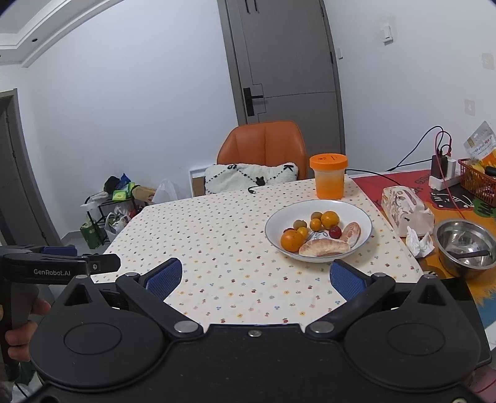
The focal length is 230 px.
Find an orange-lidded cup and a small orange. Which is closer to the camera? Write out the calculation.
Orange-lidded cup: at (329, 167), depth ≈ 54.0 cm
Small orange: at (291, 240), depth ≈ 39.8 cm
Comparison: 39.8 < 54.0
Answer: small orange
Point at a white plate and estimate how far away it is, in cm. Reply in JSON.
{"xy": [283, 219], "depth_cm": 48.9}
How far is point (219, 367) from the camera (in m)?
0.042
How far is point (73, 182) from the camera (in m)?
1.947
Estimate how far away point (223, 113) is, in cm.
177.0
